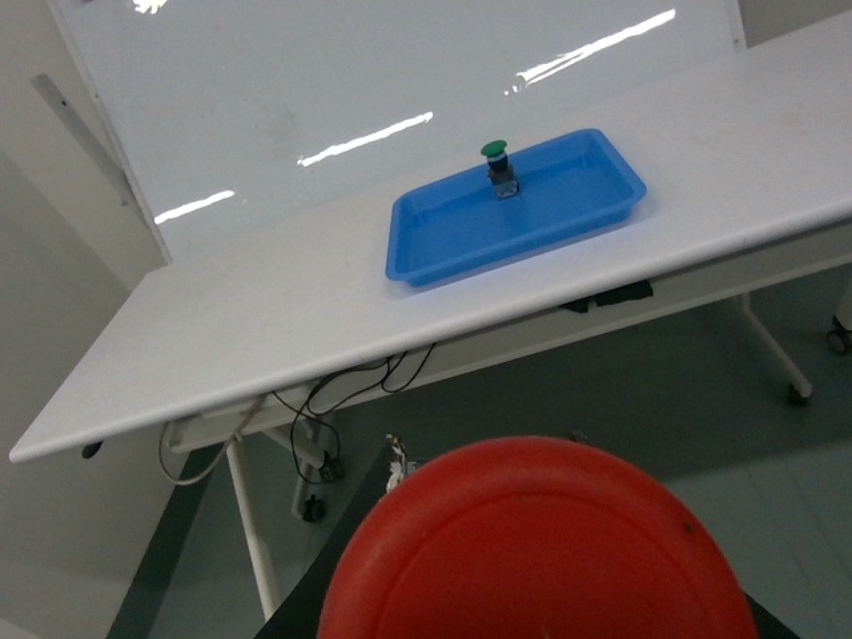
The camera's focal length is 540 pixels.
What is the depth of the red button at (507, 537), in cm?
7.5
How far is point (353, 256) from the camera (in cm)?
82.8
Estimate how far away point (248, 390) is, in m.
0.682
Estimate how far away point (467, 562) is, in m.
0.070
